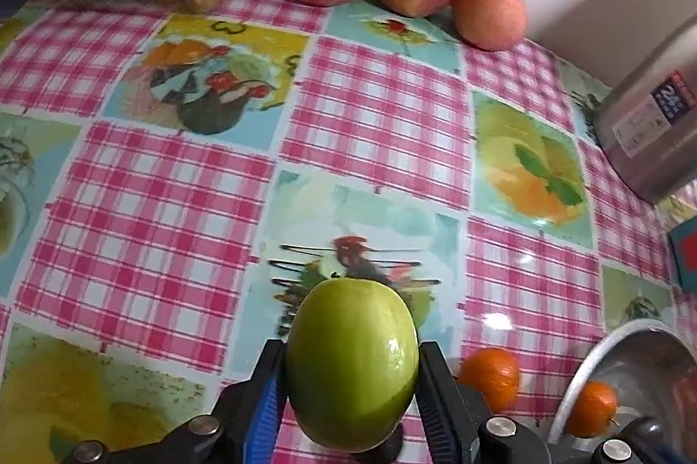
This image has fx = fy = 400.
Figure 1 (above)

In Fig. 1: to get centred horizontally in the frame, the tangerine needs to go left.
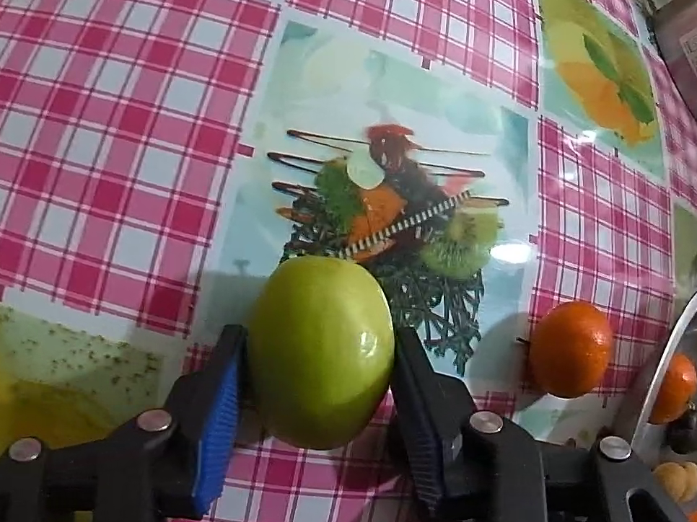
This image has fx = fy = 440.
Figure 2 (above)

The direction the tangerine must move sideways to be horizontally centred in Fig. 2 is left.
